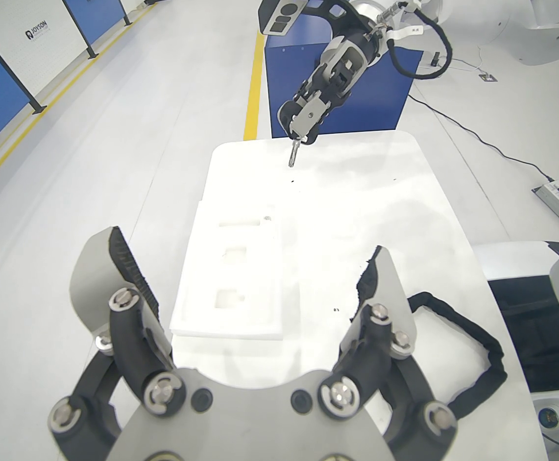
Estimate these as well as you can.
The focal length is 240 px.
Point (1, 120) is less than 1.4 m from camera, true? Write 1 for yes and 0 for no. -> 0
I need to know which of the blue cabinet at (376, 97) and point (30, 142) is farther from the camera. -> Point (30, 142).
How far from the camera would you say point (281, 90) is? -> Approximately 0.70 m.
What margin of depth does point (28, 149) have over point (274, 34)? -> Approximately 1.59 m.
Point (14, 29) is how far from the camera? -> Approximately 1.89 m.
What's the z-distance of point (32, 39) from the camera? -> Approximately 2.11 m.
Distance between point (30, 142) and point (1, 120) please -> Approximately 0.51 m.
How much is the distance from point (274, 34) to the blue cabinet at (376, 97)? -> Approximately 0.52 m.
